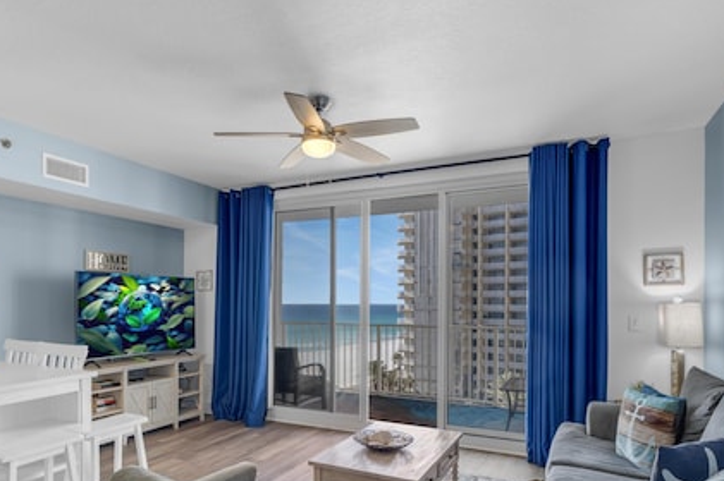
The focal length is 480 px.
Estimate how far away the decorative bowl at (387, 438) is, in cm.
280.9
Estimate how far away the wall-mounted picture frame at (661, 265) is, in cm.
354.7
